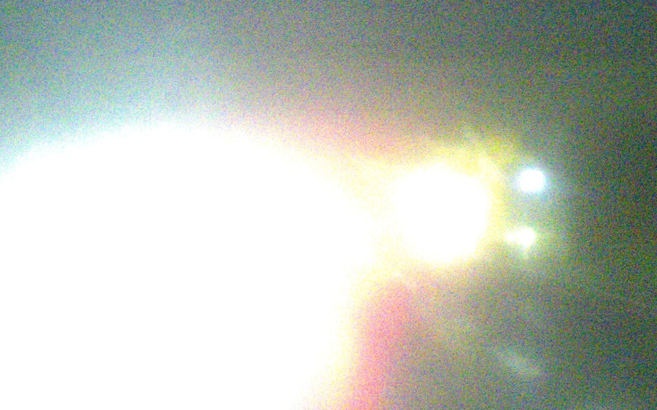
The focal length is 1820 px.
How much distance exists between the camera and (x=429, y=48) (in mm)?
57283

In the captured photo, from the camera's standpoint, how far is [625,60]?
56.8 m

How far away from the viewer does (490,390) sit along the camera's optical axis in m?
57.2

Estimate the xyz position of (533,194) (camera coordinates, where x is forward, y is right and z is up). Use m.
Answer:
(57.24, 6.43, 0.33)

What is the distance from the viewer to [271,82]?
62892 millimetres

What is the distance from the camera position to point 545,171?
57225mm

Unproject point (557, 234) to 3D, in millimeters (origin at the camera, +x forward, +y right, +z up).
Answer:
(57125, 7203, -920)

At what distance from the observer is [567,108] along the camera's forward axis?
57013 millimetres

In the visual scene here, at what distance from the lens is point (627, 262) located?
56832mm

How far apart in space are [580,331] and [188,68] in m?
16.4

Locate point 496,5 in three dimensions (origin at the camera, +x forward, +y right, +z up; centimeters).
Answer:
(5704, 525, 621)

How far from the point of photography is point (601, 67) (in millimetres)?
56862

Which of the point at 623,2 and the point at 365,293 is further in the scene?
the point at 623,2

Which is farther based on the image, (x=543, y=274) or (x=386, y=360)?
(x=543, y=274)

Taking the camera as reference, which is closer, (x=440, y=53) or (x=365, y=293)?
(x=365, y=293)

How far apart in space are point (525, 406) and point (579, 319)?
3.17 meters

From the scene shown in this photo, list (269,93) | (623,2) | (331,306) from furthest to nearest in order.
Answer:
(269,93) > (623,2) > (331,306)

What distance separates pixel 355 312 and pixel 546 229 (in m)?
31.0

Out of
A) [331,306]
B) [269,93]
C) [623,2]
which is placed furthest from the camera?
[269,93]

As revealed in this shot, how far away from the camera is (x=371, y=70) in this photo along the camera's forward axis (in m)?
60.8

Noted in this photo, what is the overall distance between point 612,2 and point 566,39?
1.77 meters

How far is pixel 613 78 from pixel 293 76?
11751 mm

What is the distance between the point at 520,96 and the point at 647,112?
397 cm
